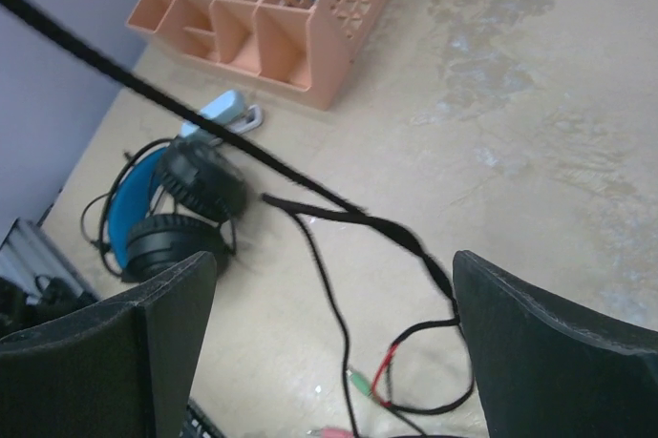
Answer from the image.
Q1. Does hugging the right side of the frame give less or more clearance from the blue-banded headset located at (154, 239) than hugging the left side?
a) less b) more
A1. b)

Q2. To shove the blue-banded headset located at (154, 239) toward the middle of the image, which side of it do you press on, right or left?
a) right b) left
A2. b)

